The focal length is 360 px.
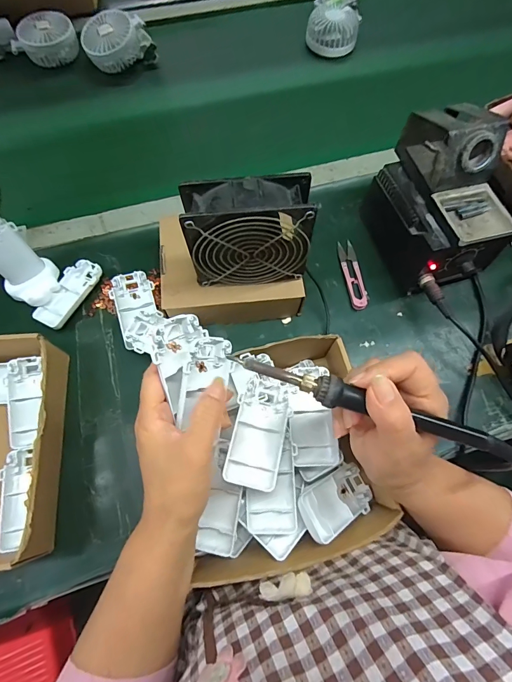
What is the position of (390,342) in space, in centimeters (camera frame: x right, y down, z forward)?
(16.8, 0.2, 45.0)

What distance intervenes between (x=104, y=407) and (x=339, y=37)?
70.9 centimetres

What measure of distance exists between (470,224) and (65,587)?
1.867 ft

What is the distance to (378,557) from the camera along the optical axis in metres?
0.293

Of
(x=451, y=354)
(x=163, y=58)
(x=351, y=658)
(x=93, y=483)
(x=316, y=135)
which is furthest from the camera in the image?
(x=316, y=135)

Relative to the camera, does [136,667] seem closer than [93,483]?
Yes

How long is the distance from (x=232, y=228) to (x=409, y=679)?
332 millimetres

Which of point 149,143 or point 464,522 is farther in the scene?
point 149,143

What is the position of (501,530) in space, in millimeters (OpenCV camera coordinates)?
(202, 156, 298)

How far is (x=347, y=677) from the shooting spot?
0.696ft

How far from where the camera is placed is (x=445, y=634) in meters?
0.215

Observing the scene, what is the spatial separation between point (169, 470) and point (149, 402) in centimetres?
5.3

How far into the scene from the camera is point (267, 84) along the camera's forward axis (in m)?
0.725

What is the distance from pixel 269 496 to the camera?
1.100 feet

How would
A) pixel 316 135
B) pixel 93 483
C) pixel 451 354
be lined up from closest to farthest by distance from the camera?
pixel 93 483 < pixel 451 354 < pixel 316 135

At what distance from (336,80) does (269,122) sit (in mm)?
150

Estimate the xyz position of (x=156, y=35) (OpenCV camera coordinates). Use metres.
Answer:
(-0.178, -0.548, 0.650)

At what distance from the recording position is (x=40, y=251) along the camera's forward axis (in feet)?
1.522

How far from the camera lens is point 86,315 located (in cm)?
45.2

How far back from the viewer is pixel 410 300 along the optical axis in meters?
0.475

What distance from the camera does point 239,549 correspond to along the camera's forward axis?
0.349m

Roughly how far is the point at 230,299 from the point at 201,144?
54.3 cm

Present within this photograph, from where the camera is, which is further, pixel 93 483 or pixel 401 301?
pixel 401 301
